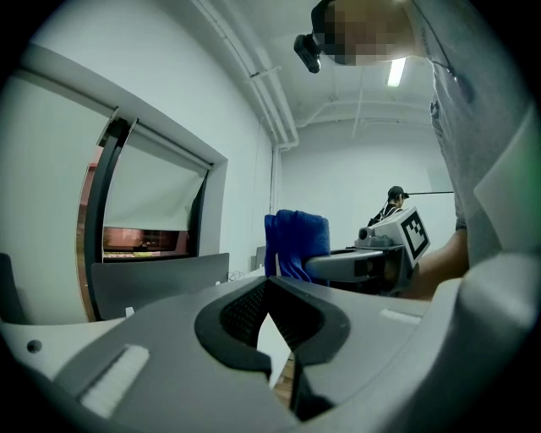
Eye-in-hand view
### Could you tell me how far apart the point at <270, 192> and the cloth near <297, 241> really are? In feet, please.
6.0

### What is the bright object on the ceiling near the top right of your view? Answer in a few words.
A ceiling light

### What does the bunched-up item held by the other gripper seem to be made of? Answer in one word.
Fabric

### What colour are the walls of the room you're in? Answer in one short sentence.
The walls are white.

